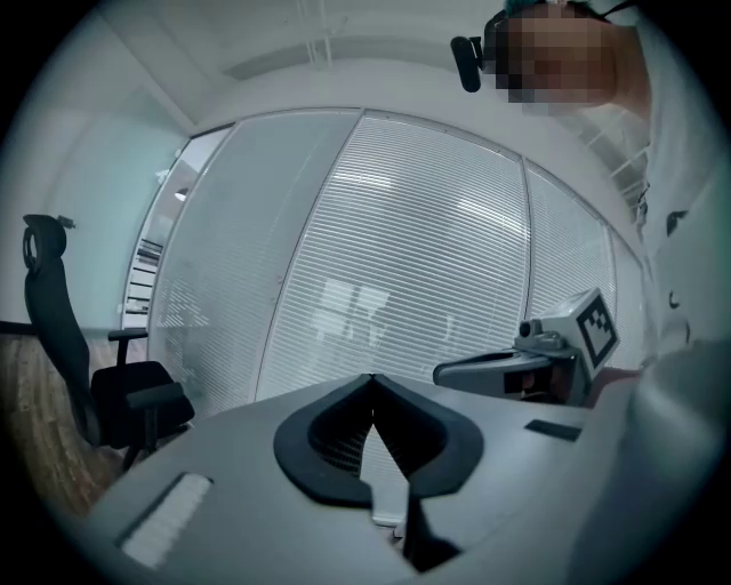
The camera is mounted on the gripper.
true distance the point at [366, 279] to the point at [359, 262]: 80 millimetres
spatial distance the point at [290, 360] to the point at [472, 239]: 978 millimetres
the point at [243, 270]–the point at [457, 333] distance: 1031 millimetres
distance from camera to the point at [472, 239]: 707 millimetres
